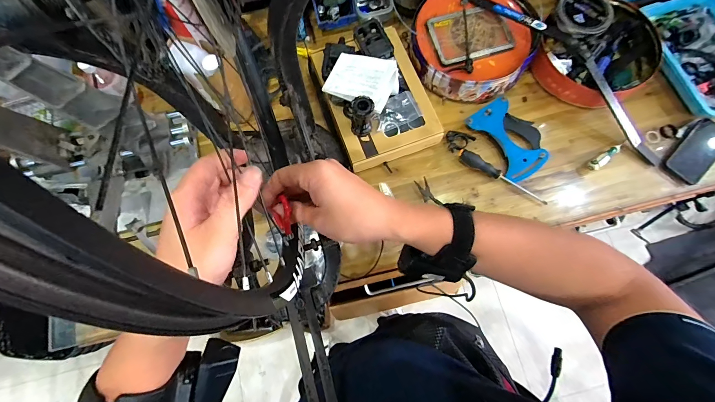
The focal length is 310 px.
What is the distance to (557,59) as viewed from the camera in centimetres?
79.0

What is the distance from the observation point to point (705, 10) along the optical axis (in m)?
0.785

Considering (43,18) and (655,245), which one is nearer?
(43,18)

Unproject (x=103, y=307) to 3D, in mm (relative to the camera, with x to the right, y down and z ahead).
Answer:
(-80, 34, 98)

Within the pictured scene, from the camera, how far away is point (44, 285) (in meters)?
0.083

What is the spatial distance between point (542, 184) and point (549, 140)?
11.0cm

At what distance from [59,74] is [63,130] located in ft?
0.840

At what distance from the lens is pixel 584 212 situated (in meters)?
0.724

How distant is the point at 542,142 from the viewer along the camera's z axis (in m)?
0.747

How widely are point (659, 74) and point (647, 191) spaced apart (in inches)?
12.07

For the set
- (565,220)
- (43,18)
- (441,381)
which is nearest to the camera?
(43,18)

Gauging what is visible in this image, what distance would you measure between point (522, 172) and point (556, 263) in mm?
503

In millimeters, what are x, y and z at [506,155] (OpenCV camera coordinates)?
(356, -109, 740)

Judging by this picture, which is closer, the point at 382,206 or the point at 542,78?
the point at 382,206

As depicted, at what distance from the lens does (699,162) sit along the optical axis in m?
0.724

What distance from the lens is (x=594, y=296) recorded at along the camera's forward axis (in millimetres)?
275

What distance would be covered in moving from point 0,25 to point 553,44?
3.154ft

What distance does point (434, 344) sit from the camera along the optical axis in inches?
16.83

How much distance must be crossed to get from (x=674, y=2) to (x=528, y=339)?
126.1cm

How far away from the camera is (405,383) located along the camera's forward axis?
1.066 feet

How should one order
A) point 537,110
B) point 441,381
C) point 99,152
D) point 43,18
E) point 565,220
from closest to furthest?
point 43,18, point 441,381, point 99,152, point 565,220, point 537,110

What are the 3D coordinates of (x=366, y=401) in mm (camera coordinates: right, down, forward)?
(9, 205, 318)

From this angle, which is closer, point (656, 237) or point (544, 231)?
point (544, 231)
